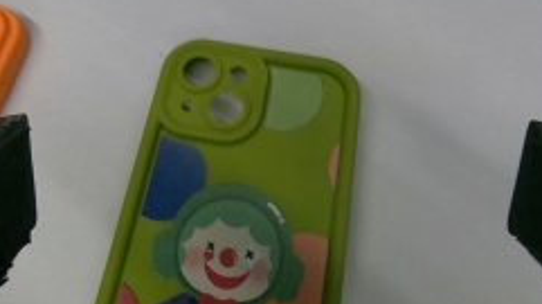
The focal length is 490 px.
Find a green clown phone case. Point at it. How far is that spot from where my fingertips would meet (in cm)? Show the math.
Where the fingertips would meet: pixel (260, 123), depth: about 11.2 cm
Green clown phone case: pixel (221, 289), depth: about 15.4 cm
Forward = object depth - fingertip depth = 15.4 - 11.2 = 4.2 cm
Right of the fingertips: about -0.9 cm
Down from the fingertips: about 5.5 cm
Distance = sqrt(forward^2 + right^2 + down^2) = sqrt(4.2^2 + (-0.9)^2 + 5.5^2) = 7.0 cm
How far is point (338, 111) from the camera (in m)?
0.178
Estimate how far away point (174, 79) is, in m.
0.185
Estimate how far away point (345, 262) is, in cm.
16.6
